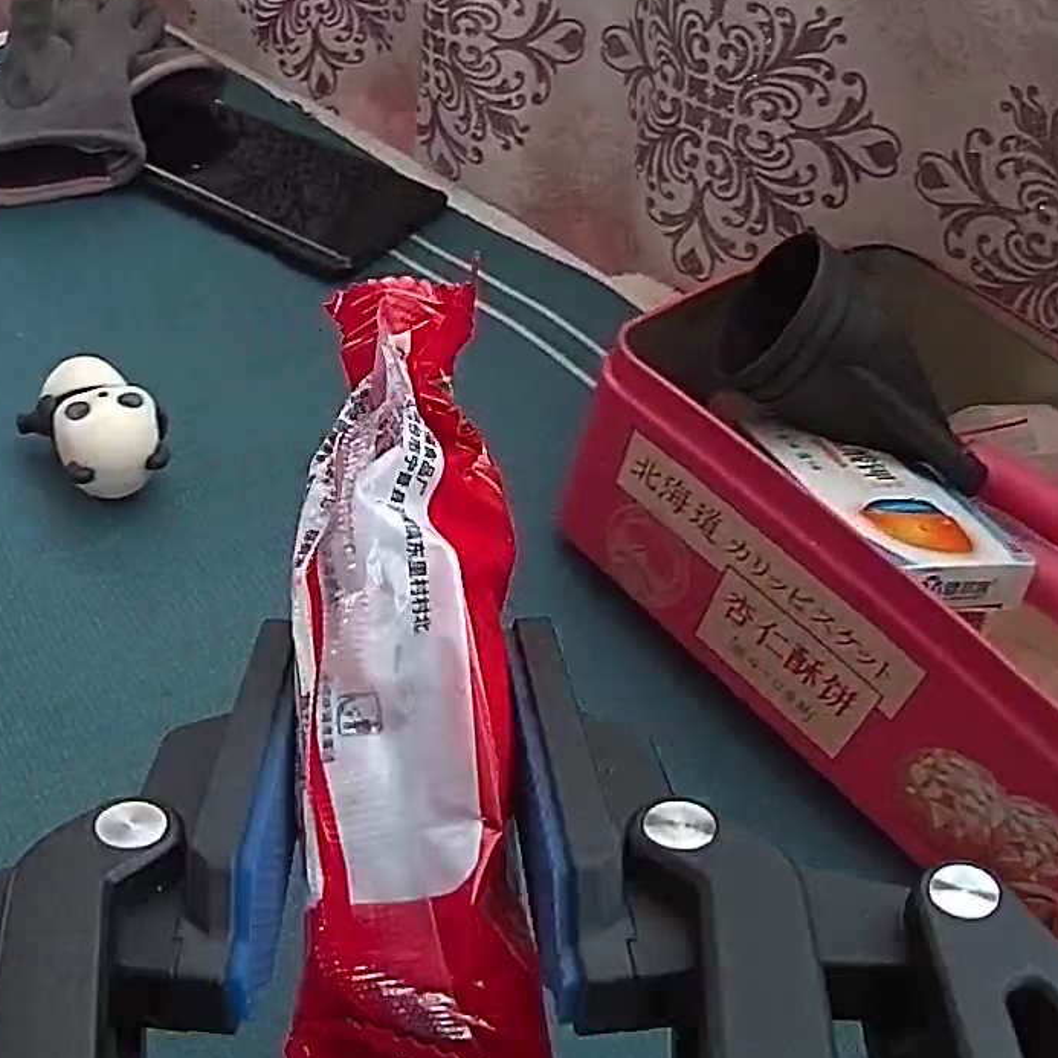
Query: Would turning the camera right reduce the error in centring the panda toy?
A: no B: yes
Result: A
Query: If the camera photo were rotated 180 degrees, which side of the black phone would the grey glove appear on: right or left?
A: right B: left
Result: A
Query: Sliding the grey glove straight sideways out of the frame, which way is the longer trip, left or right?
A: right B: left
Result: A
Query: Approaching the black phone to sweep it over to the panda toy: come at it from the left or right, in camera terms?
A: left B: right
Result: B
